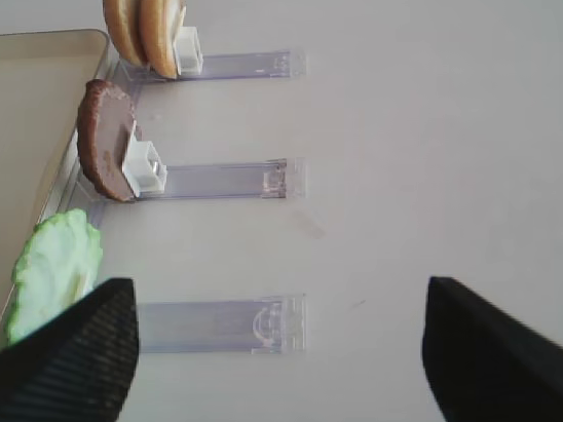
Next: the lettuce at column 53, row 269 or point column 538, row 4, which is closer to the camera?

The lettuce at column 53, row 269.

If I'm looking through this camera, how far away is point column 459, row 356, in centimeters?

About 10.2 centimeters from the camera.

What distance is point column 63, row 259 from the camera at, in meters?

About 0.276 meters.

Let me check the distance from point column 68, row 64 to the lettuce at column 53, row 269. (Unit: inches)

Approximately 10.2 inches.

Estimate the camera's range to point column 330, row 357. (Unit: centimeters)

I'd say 29.7 centimeters.

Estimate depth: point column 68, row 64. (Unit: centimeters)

Close to 45.5 centimeters.

